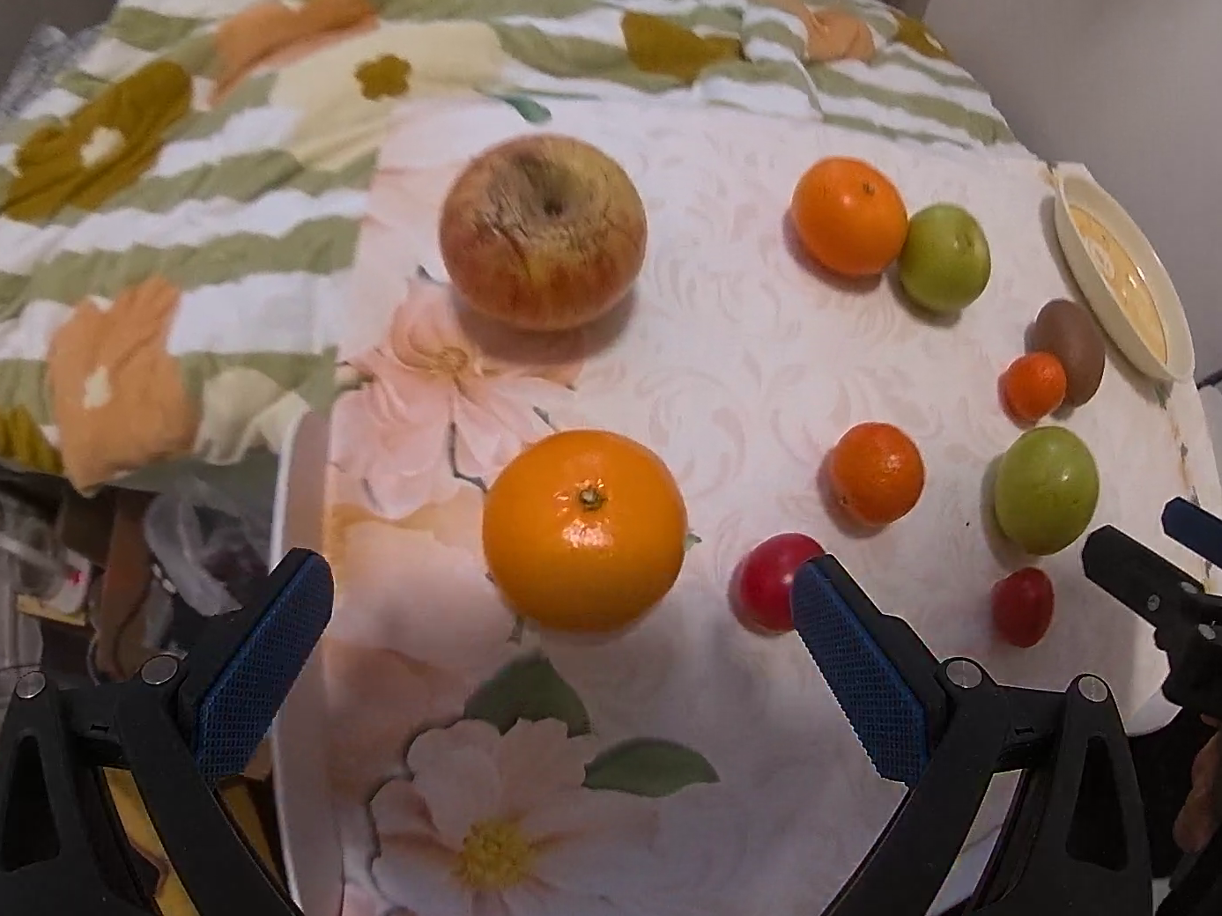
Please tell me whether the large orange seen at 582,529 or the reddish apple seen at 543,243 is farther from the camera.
The more distant is the reddish apple.
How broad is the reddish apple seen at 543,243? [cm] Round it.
Best guess: 7 cm.
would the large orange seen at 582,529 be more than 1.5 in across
yes
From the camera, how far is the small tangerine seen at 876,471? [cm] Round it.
The small tangerine seen at 876,471 sits about 16 cm away.
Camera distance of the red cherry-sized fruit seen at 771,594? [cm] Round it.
Maybe 15 cm.
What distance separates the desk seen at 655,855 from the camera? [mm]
130 mm, roughly.
